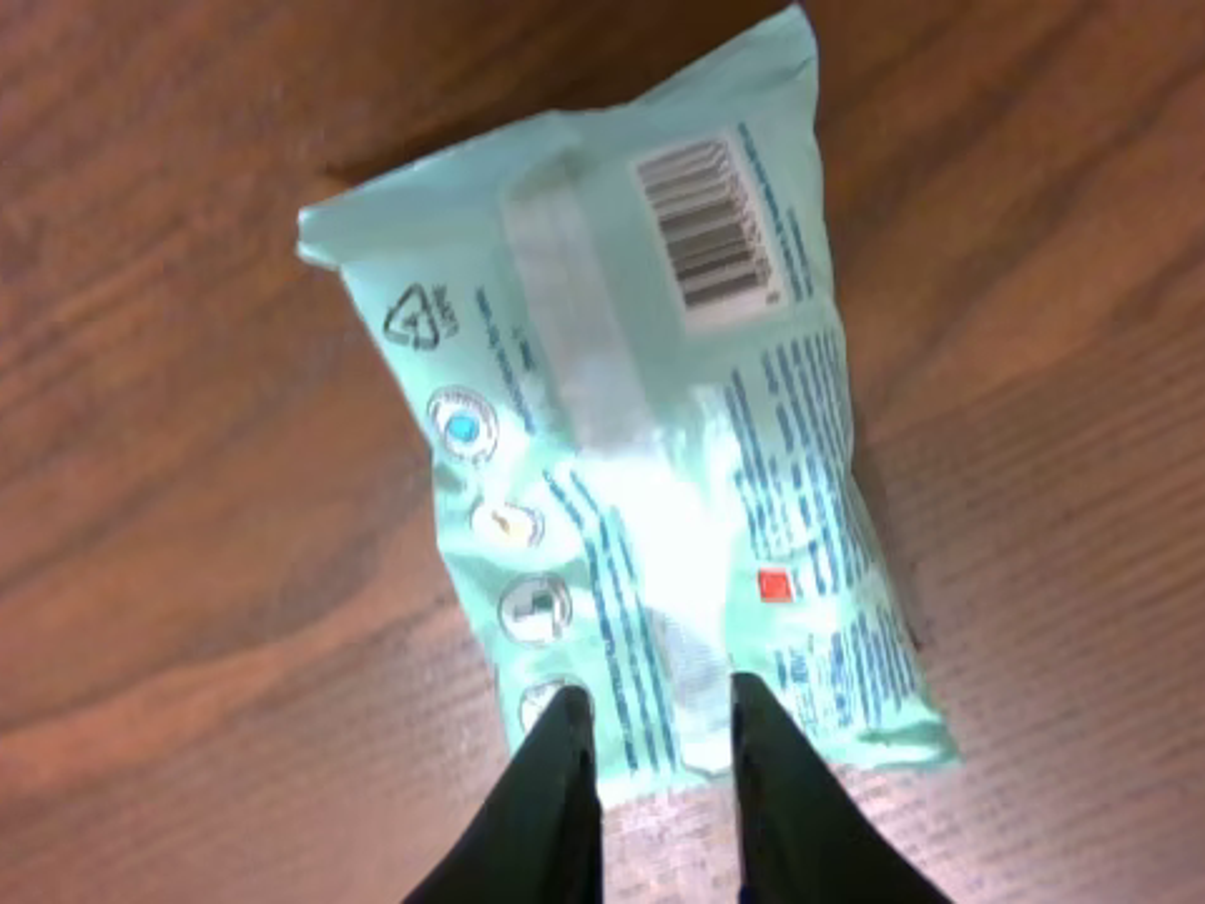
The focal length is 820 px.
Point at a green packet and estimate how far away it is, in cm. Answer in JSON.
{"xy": [581, 264], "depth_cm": 11.9}
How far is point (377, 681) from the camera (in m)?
0.170
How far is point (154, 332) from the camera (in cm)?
15.1
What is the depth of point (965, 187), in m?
0.137
